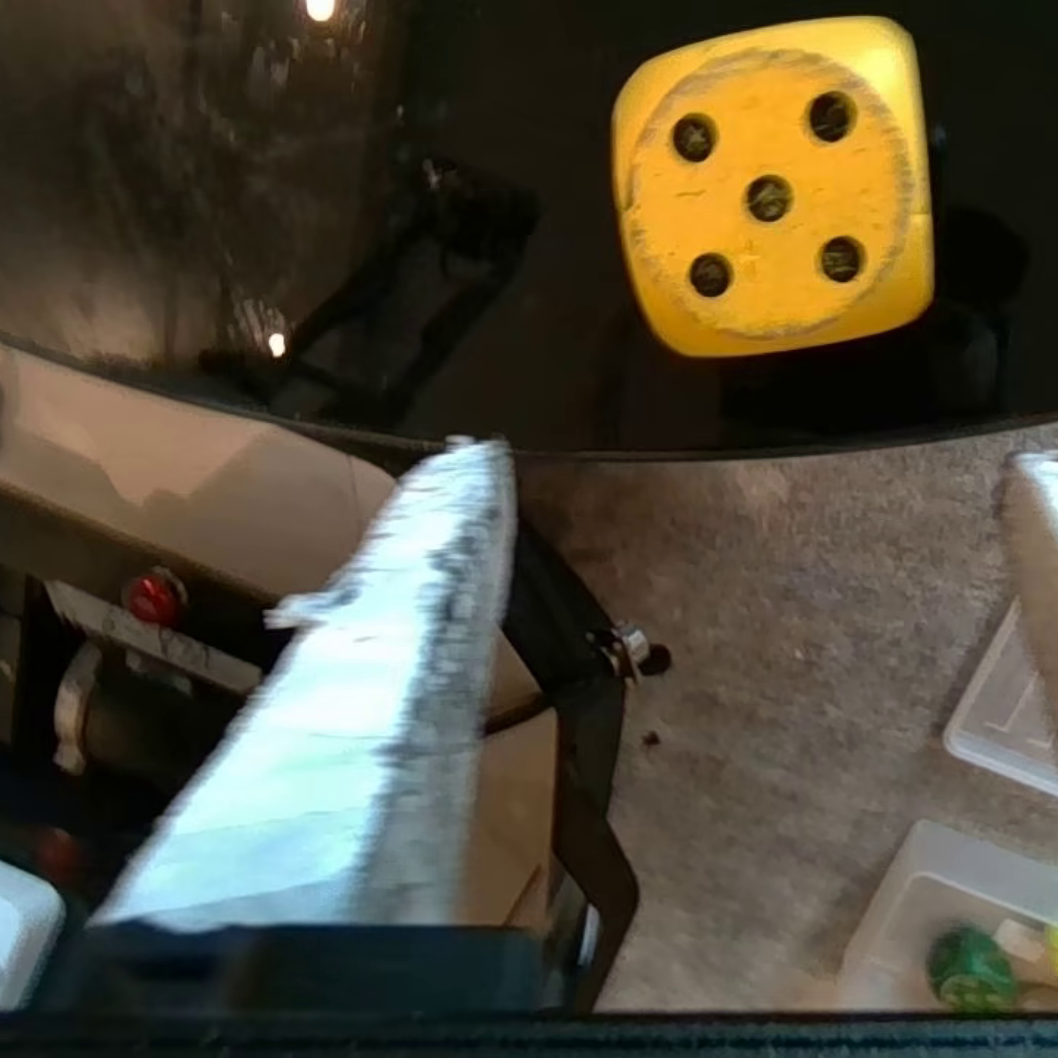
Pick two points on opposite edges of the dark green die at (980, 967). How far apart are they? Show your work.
Physical size ≈ 6.8 cm
Edges: (926, 967), (1013, 967)
Size in pixels = 1013 − 926 = 87 px
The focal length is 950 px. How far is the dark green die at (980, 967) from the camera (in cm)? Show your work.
Distance from the camera = focal length × physical size / size in pixels = 950 × 6.8 / 87 = 74.3 cm
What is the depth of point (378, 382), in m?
0.219
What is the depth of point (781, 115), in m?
0.155
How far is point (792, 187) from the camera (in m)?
0.159
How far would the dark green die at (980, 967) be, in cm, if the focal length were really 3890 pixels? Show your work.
Distance from the camera = focal length × physical size / size in pixels = 3890 × 6.8 / 87 = 304.0 cm
